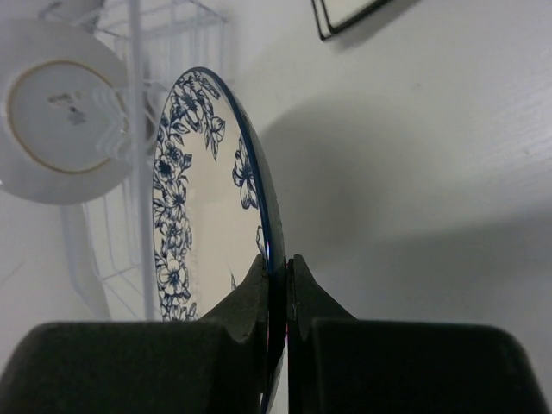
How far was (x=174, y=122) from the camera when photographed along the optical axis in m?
0.229

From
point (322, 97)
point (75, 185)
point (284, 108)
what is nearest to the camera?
point (322, 97)

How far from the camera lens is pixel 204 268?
235 millimetres

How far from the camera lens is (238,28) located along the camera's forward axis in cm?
33.6

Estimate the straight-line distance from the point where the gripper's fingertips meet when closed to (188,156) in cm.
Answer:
11.7

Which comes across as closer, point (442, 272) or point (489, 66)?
point (489, 66)

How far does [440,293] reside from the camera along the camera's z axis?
8.94 inches

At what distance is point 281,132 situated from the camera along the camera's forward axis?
0.314 m

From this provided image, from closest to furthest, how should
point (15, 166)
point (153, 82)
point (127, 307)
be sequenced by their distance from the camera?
point (15, 166)
point (153, 82)
point (127, 307)

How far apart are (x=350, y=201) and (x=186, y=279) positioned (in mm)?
139

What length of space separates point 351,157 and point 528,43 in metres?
0.124

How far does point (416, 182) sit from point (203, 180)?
143 mm

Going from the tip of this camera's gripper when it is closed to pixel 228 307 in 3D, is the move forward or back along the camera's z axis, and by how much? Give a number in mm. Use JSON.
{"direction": "back", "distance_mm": 61}

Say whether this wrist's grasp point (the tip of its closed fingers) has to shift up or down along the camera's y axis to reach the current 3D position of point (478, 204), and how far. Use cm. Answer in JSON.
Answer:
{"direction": "up", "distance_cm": 2.6}

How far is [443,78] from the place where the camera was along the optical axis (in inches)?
8.19

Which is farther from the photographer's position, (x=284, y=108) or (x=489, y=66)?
(x=284, y=108)

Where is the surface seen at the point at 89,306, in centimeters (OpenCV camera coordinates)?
(-50.2, 25.6, 88.4)

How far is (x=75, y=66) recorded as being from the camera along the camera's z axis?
38.1cm

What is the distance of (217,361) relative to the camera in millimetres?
38

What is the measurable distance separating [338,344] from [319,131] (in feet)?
0.865

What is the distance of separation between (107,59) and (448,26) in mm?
386

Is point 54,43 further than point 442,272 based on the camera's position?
Yes

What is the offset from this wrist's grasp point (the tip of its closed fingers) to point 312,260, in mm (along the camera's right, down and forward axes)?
(31, 23, 155)

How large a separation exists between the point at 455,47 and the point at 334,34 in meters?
0.077

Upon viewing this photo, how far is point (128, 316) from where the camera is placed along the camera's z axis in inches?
27.79

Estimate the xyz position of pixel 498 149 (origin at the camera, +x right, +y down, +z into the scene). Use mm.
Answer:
(125, -34, 193)

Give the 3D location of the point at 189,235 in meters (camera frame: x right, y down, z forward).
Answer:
(-0.066, 0.019, 0.246)
